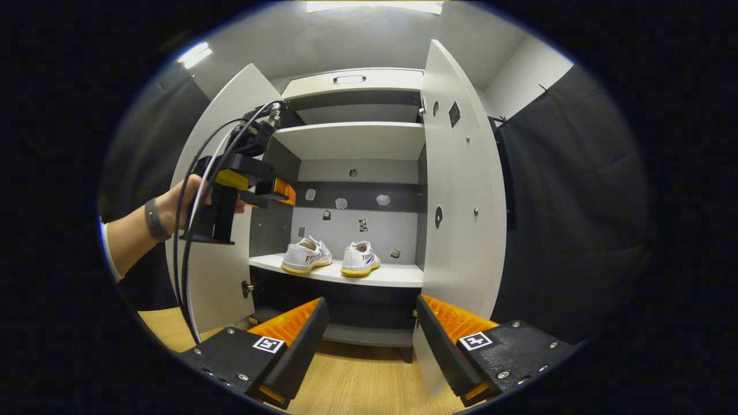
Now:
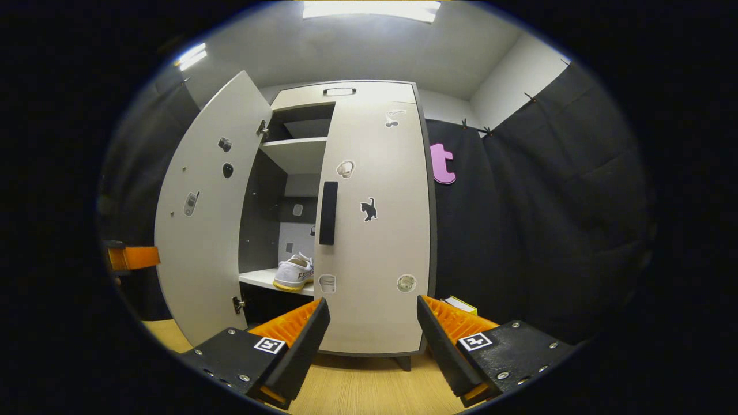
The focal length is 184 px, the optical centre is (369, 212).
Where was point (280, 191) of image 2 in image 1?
[293, 176]
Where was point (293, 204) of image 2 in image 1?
[305, 189]
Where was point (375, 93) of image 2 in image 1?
[386, 80]
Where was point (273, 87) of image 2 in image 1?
[283, 78]
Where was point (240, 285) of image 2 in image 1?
[249, 268]
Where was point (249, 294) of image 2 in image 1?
[258, 278]
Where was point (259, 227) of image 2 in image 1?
[271, 213]
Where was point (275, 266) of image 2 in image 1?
[285, 250]
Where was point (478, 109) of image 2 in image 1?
[494, 98]
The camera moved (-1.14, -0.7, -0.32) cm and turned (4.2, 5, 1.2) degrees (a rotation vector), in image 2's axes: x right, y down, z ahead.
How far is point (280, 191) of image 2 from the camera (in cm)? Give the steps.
Match in image 1: (293, 176)
Lens distortion: too large to triangulate
Depth by eye ≈ 66.1 cm
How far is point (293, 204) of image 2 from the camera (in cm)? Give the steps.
Match in image 1: (305, 189)
Lens distortion: small
With the camera's turn undone = (305, 189) rotated by (-4.2, -5, -1.2) degrees = (287, 204)
Parallax in x = 287 - 293 = -6 px, too small to triangulate
Depth by eye ≈ 68.9 cm
